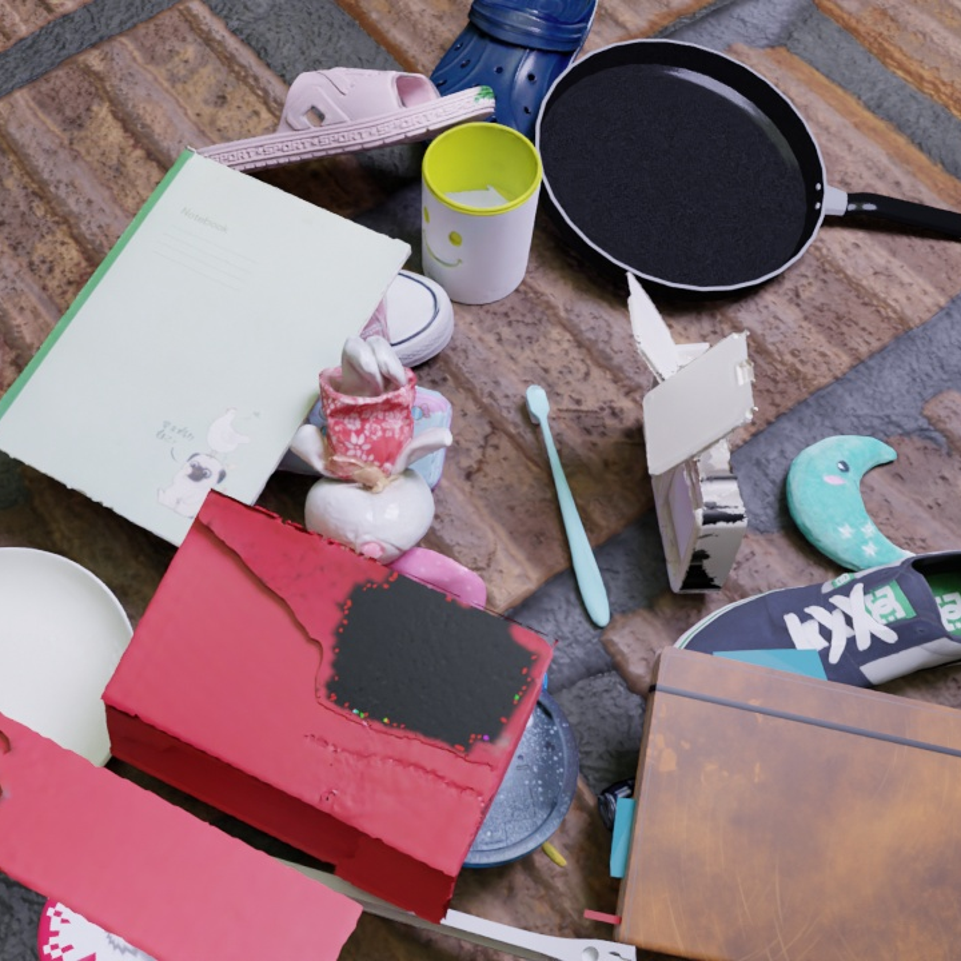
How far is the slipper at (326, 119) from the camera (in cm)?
90.5
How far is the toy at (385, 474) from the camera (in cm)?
75.7
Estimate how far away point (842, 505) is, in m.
0.796
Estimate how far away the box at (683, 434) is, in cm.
74.7
